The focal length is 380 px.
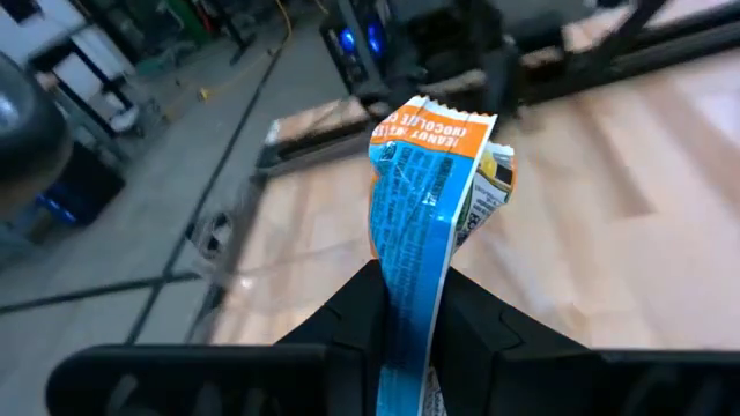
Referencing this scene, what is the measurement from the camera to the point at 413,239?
0.08m

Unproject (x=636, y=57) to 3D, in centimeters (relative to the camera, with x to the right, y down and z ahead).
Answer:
(33.3, -19.6, 46.8)

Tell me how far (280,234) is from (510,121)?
353mm

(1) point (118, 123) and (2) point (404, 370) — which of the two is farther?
(1) point (118, 123)

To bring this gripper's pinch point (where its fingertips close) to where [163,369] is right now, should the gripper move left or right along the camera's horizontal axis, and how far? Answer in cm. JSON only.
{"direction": "left", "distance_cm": 3.0}

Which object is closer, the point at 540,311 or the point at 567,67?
the point at 540,311

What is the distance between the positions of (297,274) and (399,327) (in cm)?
39.9

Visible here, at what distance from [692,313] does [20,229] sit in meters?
3.86

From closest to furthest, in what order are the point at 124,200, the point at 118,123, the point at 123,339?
the point at 123,339
the point at 124,200
the point at 118,123

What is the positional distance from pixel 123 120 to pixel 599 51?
421.7 cm

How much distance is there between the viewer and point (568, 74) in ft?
1.59

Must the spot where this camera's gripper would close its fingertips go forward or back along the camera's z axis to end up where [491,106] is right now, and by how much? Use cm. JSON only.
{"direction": "forward", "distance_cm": 18.0}

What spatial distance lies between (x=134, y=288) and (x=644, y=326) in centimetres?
233.8

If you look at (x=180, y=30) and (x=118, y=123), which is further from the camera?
(x=180, y=30)

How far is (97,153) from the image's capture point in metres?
3.19

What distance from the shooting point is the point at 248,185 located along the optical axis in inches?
24.01

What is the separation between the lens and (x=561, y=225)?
1.223 feet

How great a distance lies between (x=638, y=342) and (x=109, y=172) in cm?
347.7

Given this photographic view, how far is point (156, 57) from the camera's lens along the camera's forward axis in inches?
186.03

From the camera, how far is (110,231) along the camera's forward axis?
259.9 cm

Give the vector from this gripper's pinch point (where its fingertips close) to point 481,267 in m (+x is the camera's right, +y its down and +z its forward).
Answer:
(0.099, 0.037, 0.267)

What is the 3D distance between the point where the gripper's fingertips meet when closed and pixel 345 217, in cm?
39.7

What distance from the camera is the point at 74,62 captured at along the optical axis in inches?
135.28

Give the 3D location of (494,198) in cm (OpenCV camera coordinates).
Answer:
(3.3, -0.4, 10.0)

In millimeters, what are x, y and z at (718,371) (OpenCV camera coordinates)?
(32, 15, 35)

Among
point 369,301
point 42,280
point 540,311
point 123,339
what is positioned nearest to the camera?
point 369,301

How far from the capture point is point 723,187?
1.100 feet
